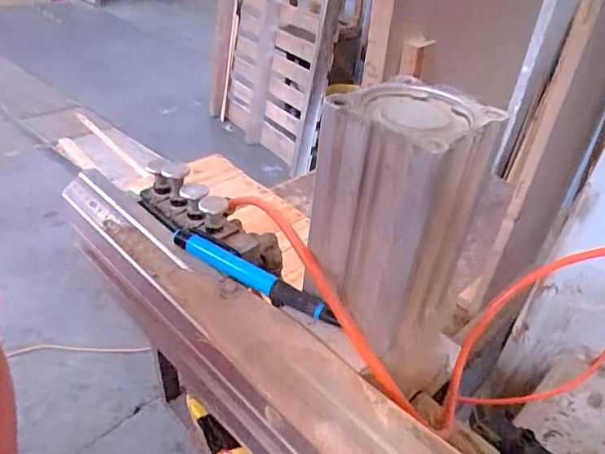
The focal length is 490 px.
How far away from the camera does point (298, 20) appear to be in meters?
1.790

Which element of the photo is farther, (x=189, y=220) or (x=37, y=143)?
(x=37, y=143)

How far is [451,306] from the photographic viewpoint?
1.085 m

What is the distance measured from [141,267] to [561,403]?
0.608 meters

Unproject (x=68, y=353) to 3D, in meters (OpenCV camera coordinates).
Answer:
(-0.747, 0.405, 1.550)

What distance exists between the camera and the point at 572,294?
2.351 ft

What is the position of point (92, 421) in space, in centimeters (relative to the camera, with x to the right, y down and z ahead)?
(-63.3, 58.8, 146.8)

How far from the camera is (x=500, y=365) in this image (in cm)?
88.3

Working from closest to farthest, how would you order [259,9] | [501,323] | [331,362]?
[331,362] → [501,323] → [259,9]

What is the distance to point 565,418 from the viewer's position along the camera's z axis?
644mm

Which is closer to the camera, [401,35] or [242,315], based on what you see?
[242,315]

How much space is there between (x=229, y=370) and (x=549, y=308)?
65.1 cm

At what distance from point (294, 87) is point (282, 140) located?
362mm

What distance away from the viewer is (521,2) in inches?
19.14

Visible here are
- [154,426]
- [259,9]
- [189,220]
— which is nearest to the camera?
[189,220]

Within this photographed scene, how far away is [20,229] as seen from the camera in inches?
79.68

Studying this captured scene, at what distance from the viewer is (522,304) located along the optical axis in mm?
839

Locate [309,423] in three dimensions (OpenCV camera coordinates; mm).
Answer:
(3, 91, 227)

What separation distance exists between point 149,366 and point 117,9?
185.9 cm

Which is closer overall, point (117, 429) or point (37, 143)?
point (117, 429)

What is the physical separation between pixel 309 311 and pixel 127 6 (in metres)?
2.531

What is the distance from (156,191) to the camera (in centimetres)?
35.0

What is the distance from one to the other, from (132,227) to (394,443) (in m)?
0.216
